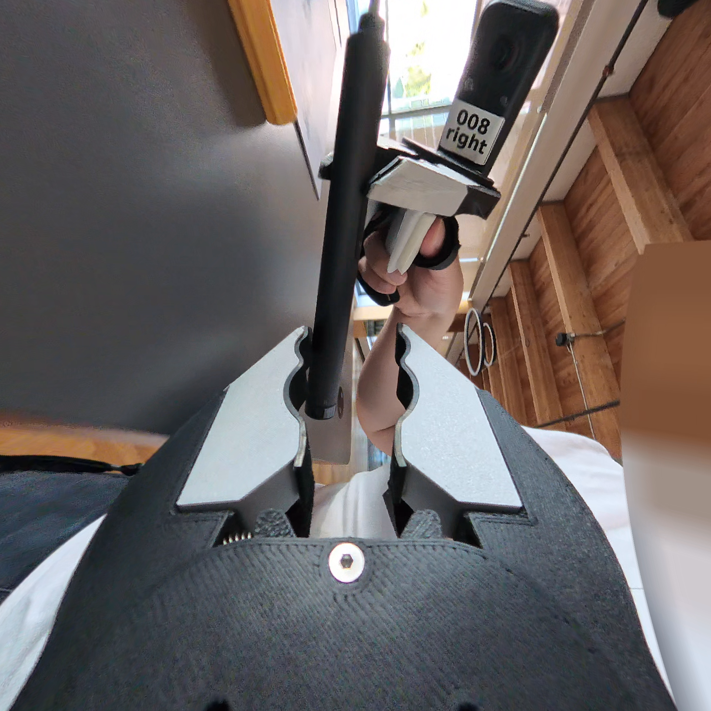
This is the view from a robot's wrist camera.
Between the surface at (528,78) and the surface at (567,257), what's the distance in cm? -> 446.7 cm
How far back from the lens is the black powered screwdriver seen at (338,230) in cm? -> 12.0 cm
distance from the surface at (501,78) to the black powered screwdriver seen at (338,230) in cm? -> 17.1 cm
